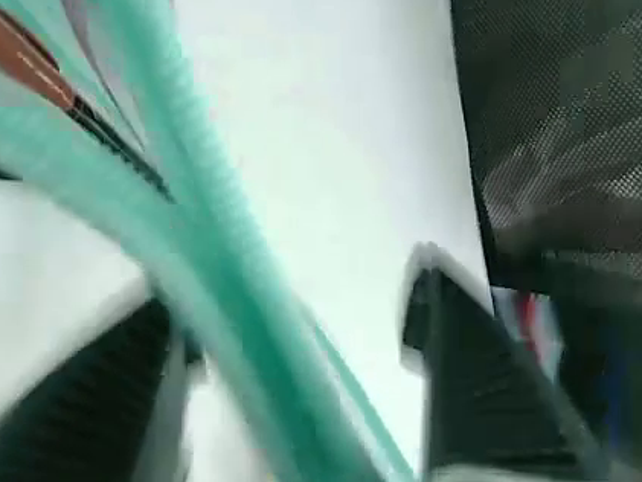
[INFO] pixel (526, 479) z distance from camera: 8.7 cm
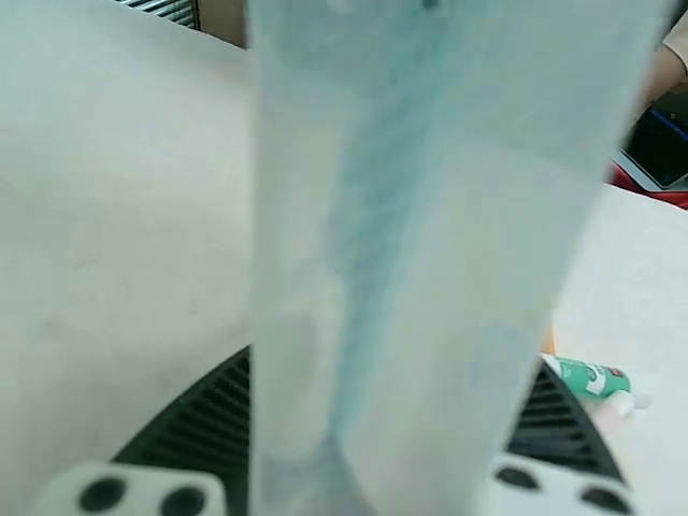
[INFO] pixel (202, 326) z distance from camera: 25.8 cm
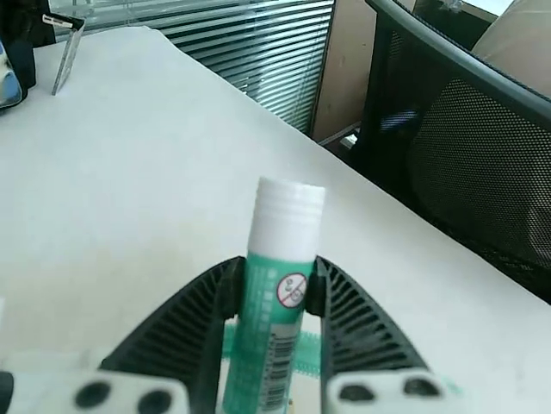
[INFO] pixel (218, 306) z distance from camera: 10.6 cm
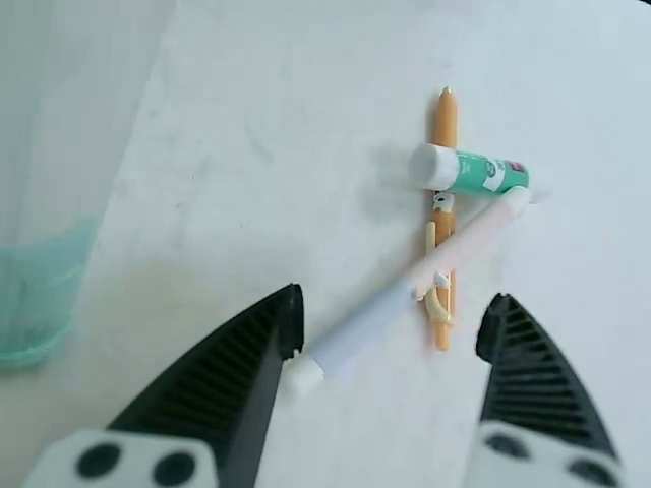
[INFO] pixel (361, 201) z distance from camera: 22.2 cm
